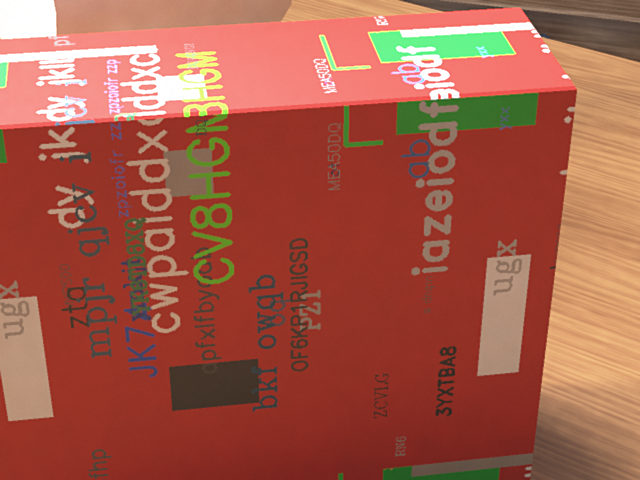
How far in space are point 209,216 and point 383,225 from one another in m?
0.05

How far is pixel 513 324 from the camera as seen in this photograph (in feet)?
1.37

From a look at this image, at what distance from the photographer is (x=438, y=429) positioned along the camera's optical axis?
1.438ft

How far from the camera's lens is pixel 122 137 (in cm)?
36.2

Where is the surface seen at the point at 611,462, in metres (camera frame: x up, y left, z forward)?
(-0.079, -0.103, 0.471)

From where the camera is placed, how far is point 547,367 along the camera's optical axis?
51.6 centimetres

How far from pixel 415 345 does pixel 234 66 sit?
104 millimetres

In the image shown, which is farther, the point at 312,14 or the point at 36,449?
the point at 312,14

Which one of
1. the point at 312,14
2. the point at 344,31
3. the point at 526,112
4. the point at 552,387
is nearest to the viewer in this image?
the point at 526,112

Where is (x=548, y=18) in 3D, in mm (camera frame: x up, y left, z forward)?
(433, -447, 2607)

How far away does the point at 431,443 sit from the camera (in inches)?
17.37

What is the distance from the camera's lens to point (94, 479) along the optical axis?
427 mm

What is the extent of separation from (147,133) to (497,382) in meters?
0.15

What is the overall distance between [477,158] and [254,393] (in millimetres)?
103

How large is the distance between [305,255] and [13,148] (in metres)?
0.09

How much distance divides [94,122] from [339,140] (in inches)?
2.67

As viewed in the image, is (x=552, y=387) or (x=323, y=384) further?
(x=552, y=387)

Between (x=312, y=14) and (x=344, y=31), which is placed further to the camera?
(x=312, y=14)

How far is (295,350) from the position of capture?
411mm

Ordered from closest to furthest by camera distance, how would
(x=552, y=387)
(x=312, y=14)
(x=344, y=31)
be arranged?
(x=344, y=31)
(x=552, y=387)
(x=312, y=14)

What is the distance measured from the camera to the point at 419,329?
414 millimetres

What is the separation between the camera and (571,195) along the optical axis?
24.53 inches

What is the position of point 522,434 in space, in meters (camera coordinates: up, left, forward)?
(-0.065, -0.068, 0.445)
